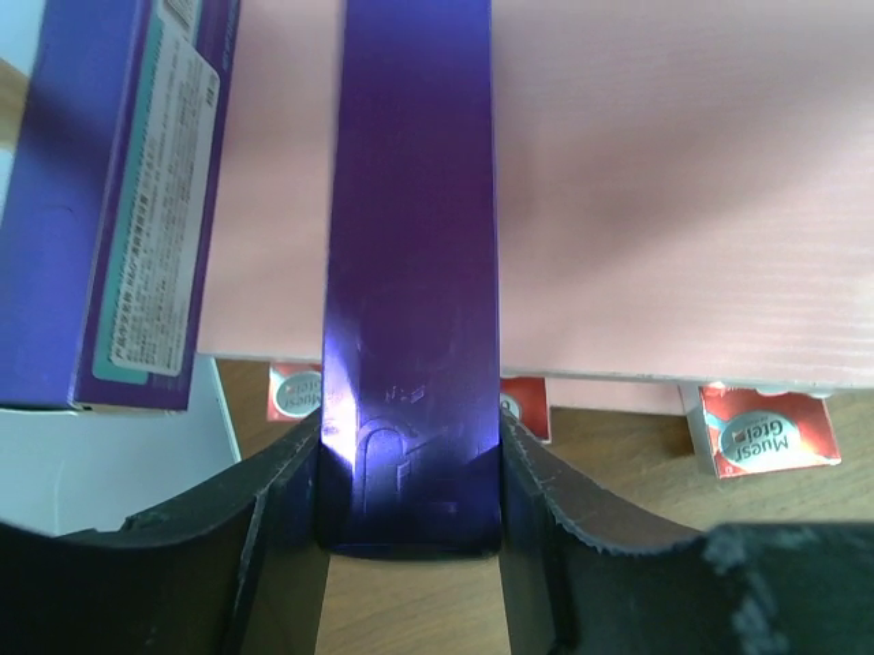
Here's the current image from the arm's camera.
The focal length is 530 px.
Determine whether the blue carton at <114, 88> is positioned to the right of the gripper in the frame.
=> Nope
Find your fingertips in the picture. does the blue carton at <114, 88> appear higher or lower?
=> Higher
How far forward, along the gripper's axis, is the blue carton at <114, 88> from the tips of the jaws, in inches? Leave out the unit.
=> 4
